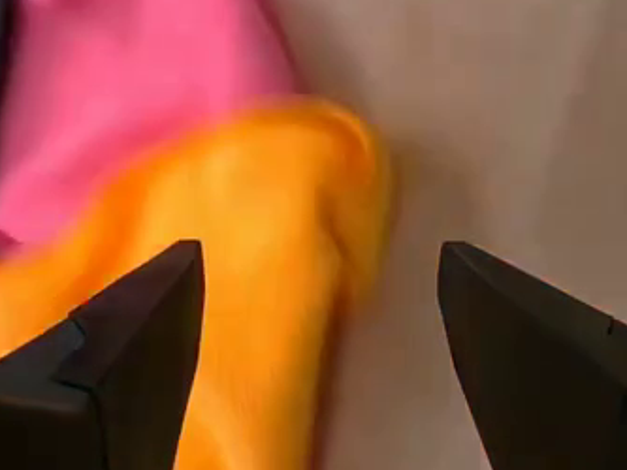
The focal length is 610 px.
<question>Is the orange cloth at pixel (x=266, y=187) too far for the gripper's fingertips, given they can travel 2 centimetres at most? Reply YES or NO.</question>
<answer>YES</answer>
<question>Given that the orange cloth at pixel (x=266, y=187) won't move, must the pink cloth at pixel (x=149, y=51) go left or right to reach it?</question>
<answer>right</answer>
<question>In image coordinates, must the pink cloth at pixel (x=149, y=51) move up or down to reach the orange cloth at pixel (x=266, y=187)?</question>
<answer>down</answer>
